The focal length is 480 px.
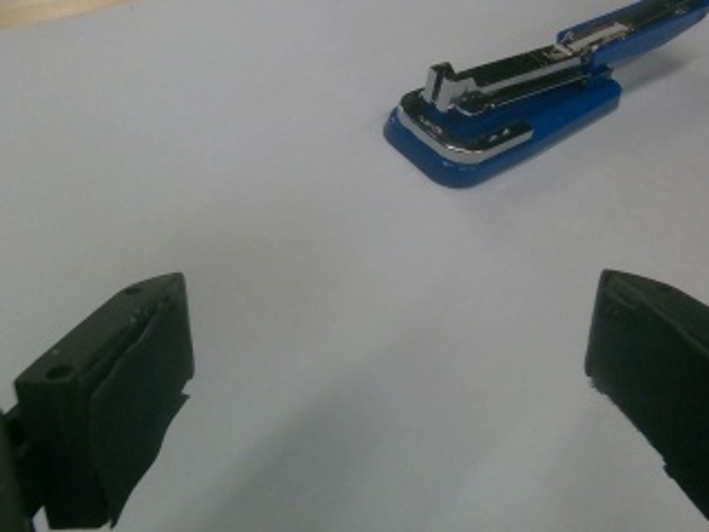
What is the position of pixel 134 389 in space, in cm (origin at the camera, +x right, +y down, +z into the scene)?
(-3.3, 1.8, 7.1)

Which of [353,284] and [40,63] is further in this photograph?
[40,63]

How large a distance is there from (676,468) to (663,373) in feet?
0.048

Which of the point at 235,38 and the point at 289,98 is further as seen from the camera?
the point at 235,38

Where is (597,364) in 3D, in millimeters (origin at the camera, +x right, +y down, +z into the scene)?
(45, 18, 90)

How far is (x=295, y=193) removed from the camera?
0.207m

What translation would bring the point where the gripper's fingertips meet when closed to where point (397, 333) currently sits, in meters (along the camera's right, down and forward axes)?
(0.008, 0.016, 0.054)

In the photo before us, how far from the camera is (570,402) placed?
0.516 feet

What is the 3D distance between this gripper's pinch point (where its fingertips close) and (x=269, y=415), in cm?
6.0

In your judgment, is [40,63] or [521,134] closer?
[521,134]

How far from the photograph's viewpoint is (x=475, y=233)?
201 millimetres

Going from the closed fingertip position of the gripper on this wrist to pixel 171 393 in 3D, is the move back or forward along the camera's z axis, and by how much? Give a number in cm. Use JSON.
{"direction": "back", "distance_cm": 3.1}

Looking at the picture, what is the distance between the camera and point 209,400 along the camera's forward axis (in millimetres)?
147

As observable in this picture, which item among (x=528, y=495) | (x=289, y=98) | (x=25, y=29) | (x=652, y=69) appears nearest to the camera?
(x=528, y=495)

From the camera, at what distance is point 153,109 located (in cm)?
23.7

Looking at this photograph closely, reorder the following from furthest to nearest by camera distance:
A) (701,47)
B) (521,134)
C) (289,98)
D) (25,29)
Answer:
(701,47) > (25,29) > (289,98) > (521,134)

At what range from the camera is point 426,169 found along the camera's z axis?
0.719 feet

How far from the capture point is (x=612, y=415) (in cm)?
15.5

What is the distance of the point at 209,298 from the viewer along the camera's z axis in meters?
0.171

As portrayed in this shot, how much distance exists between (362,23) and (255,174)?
159 mm

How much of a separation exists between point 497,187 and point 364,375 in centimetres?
11.4

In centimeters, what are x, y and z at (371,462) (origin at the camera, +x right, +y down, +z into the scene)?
(0.5, 5.7, 14.0)

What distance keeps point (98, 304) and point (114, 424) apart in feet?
0.373

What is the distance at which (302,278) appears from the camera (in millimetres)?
180

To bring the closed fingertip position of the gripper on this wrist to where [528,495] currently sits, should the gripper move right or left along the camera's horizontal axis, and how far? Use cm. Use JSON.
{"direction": "right", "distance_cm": 4.3}

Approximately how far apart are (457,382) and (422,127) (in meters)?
0.116

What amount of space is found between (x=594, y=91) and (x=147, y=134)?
231mm
